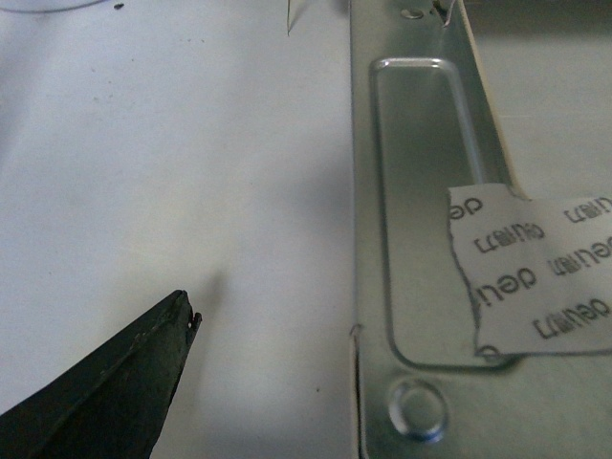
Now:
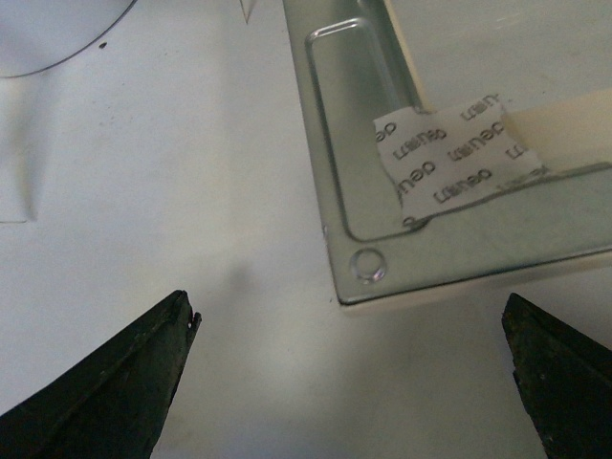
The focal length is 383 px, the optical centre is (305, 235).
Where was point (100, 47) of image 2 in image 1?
[116, 7]
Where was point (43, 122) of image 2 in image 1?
[26, 75]
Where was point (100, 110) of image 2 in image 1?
[99, 82]
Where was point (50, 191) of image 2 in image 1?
[14, 162]
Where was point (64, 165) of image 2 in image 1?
[40, 135]
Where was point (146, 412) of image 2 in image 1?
on the gripper
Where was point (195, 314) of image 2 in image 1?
on the gripper
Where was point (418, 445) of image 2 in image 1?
out of view
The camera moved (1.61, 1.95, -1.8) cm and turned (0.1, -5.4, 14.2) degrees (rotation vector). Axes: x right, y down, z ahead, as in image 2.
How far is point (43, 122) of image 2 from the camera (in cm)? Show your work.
Match in image 1: (26, 75)
Lens distortion: small
Without the rotation = (26, 75) rotated by (-0.1, 5.4, -14.2) degrees = (50, 150)
Parallax in y = 150 - 122 = 28 px
Pixels from centre = 150 - 235 = -85 px
Depth = (focal length · move down - pixels from centre · move ahead) / parallax = (383 · 1.95 - (-85) · (-1.8)) / 28 = (746.85 - 153) / 28 = 593.85 / 28 = 21.2 cm
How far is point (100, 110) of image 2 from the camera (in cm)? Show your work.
Match in image 1: (99, 82)
Lens distortion: small
Without the rotation = (99, 82) rotated by (-0.1, 5.4, -14.2) degrees = (114, 138)
Parallax in y = 138 - 110 = 28 px
Pixels from centre = 138 - 235 = -97 px
Depth = (focal length · move down - pixels from centre · move ahead) / parallax = (383 · 1.95 - (-97) · (-1.8)) / 28 = (746.85 - 174.6) / 28 = 572.25 / 28 = 20.4 cm
